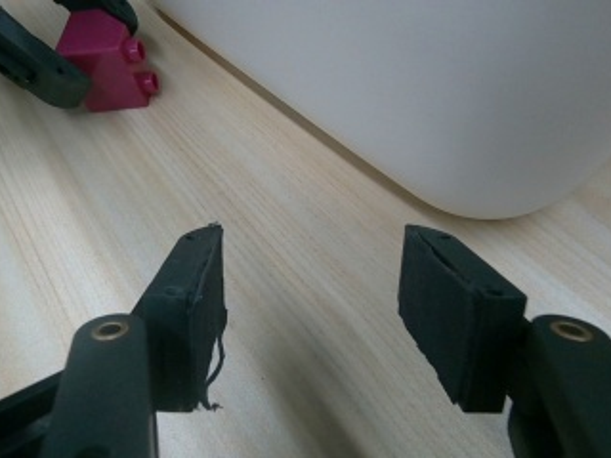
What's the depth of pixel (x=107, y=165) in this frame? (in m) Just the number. 0.171
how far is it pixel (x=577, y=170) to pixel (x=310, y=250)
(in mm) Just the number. 80
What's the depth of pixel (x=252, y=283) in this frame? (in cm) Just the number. 13.9
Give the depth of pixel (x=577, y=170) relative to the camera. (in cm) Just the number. 11.7
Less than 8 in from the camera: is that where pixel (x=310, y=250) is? yes
